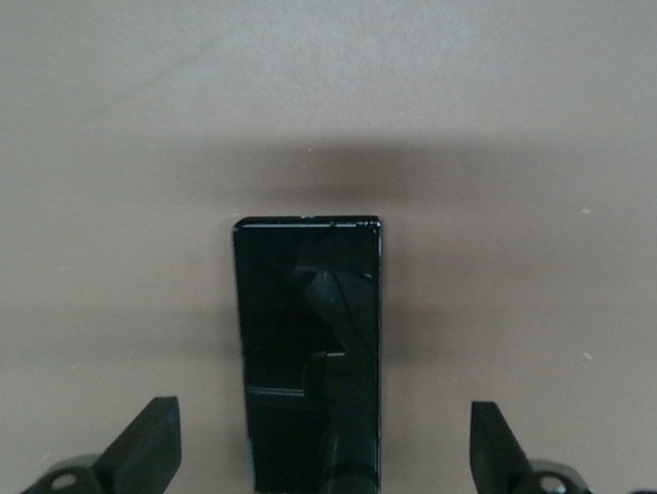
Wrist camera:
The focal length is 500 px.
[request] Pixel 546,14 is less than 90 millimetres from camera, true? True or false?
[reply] False.
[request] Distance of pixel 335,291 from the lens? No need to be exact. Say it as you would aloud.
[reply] Two hundred forty millimetres.
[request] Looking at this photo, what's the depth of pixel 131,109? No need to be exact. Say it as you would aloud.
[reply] Two hundred thirty-one millimetres.
